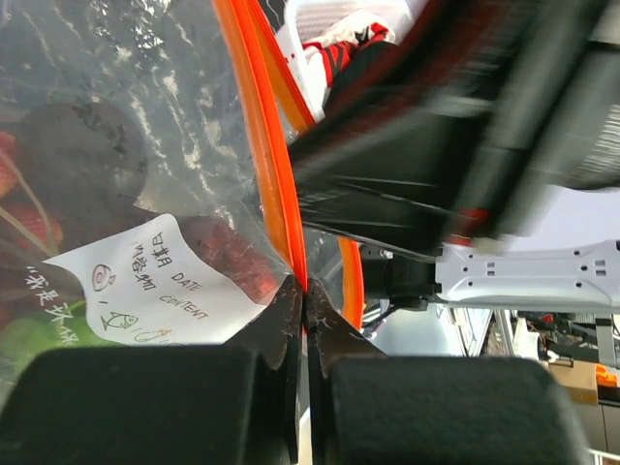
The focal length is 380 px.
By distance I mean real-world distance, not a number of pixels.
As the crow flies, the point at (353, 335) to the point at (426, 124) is 7.2 centimetres.
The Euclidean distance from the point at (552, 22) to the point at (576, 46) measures 1.0 centimetres.
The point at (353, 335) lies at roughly 9.0 centimetres from the camera.
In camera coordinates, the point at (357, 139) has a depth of 13.0 centimetres.
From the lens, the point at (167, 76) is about 35.9 centimetres away.
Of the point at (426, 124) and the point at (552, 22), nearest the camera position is the point at (552, 22).
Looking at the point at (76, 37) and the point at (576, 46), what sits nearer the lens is the point at (576, 46).
